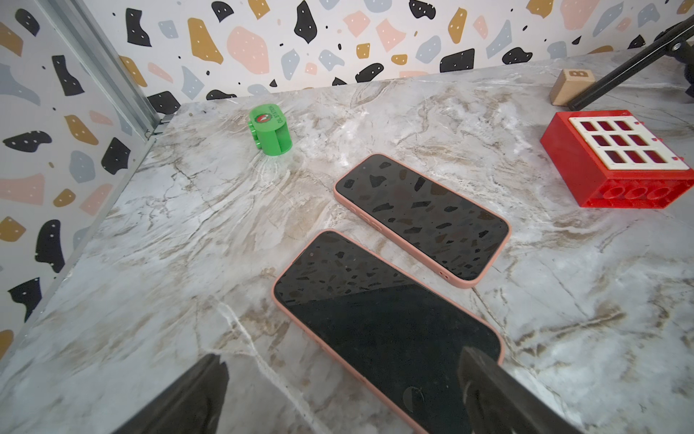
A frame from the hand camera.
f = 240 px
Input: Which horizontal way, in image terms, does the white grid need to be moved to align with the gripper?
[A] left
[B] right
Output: A
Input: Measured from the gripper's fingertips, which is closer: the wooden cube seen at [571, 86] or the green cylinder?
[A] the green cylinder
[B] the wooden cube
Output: A
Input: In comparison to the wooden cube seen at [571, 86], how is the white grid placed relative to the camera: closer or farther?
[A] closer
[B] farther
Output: A
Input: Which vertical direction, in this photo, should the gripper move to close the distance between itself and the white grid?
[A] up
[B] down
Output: A
